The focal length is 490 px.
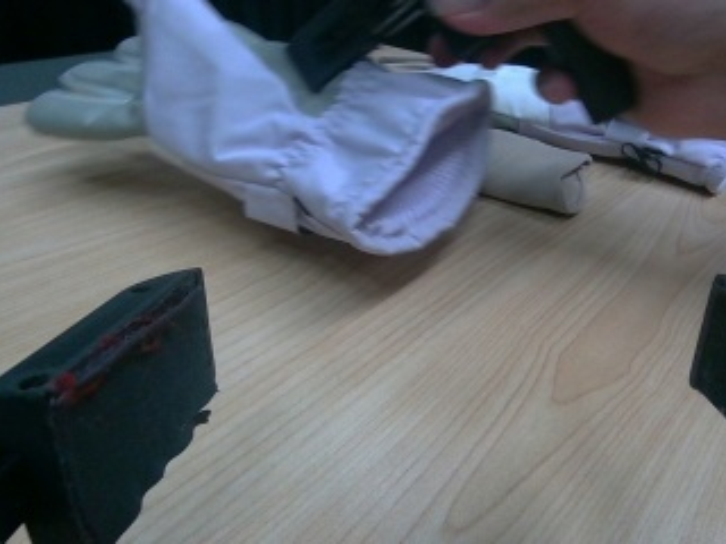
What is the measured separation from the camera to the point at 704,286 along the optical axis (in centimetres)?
20.9

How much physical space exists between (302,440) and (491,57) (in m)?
0.18

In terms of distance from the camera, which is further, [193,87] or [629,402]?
[193,87]

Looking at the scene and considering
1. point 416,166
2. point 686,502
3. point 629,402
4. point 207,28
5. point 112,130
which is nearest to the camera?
point 686,502

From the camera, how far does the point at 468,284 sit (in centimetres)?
21.5

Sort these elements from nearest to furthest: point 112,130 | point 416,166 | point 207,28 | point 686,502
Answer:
1. point 686,502
2. point 416,166
3. point 207,28
4. point 112,130

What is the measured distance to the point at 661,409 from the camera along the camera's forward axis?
0.16 m

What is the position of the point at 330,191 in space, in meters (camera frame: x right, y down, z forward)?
(-0.012, -0.030, 0.187)

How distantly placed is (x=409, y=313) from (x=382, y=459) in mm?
68

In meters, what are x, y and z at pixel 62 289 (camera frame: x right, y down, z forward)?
(-0.126, 0.007, 0.218)

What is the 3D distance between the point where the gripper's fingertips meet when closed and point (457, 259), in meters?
0.12

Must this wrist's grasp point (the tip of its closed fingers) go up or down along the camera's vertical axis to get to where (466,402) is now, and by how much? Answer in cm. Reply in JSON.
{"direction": "down", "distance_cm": 3.6}

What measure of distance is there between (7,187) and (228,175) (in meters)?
0.17

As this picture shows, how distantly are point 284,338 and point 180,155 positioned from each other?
0.10m

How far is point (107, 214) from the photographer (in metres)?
0.27

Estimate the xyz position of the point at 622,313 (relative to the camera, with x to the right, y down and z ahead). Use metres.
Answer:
(0.108, 0.017, 0.196)

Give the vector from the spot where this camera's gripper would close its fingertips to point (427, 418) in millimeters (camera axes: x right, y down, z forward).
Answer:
(1, 40, 45)

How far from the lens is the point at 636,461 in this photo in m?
0.14

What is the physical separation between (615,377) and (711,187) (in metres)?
0.19

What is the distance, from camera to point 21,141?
357 mm

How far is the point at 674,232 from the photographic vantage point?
24.8 cm

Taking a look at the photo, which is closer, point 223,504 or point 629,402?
point 223,504

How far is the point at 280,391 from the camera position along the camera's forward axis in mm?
169

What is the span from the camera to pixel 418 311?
7.90 inches

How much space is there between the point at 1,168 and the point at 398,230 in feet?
0.88

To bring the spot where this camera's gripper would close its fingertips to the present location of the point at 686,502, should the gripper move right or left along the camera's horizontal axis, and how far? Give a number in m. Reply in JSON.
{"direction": "right", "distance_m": 0.071}

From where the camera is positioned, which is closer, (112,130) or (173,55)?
(173,55)
